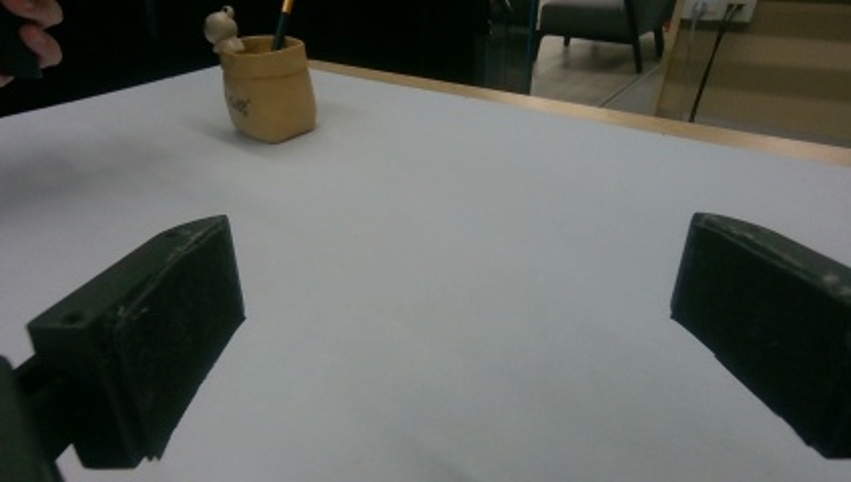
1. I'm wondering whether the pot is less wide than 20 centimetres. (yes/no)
yes
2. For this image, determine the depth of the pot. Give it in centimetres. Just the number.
36.3
